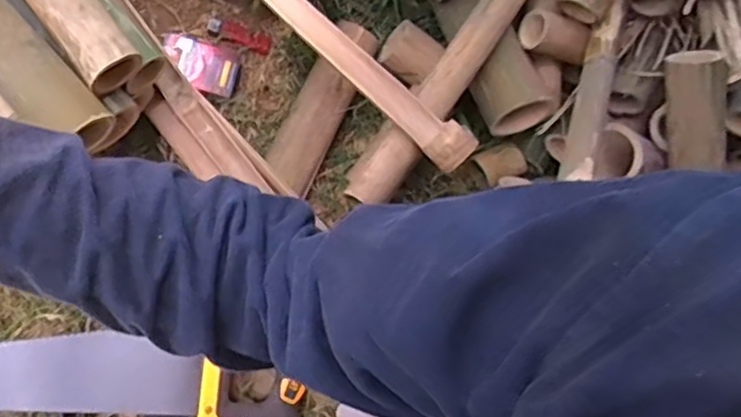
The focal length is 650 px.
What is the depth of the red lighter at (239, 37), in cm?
82.7
